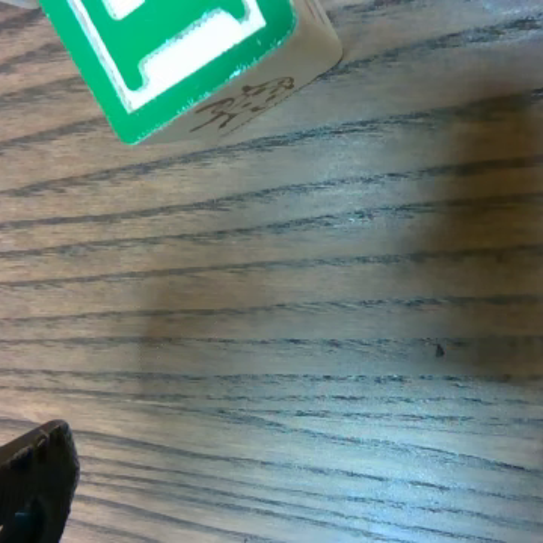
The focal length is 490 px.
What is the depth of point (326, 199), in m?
0.096
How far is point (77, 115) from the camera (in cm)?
10.4
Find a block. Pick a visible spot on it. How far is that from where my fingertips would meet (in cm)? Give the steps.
Where the fingertips would meet: at (308, 449), depth ≈ 9.5 cm
Block: at (190, 62), depth ≈ 6.3 cm
Forward = object depth - fingertip depth = 6.3 - 9.5 = -3.2 cm
Right of the fingertips ≈ -1.5 cm
Down from the fingertips ≈ -6.1 cm
Distance = √(forward² + right² + down²) = √((-3.2)² + (-1.5)² + (-6.1)²) = 7.0 cm
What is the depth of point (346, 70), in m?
0.088
